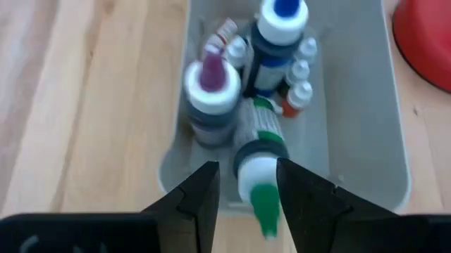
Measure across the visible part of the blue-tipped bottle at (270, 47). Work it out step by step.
Real span ≈ 2.8 cm
Edge pixels: (250, 41), (292, 54)
Apparent span = √((292 − 250)² + (54 − 41)²) = 44 px
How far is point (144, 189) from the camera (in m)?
0.19
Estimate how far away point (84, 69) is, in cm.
22.1
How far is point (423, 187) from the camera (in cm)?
19.8
